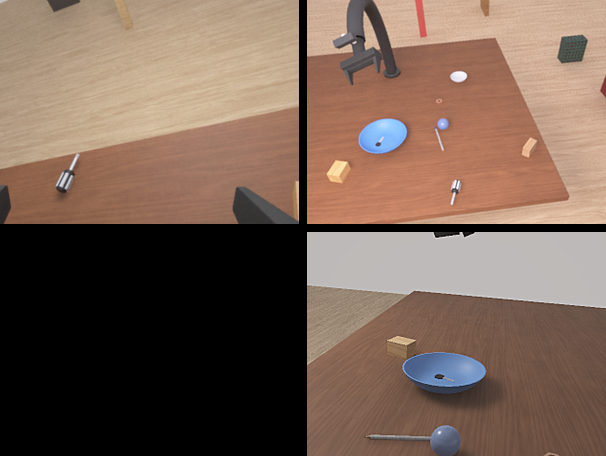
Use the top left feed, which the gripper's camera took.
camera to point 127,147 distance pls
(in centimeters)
56.7 cm

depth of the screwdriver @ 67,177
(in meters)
0.527 m

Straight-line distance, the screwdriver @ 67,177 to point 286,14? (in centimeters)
182.4 cm

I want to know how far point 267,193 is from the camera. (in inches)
17.0 in

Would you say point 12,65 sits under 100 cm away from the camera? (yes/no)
No

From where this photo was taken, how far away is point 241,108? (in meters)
1.396 m

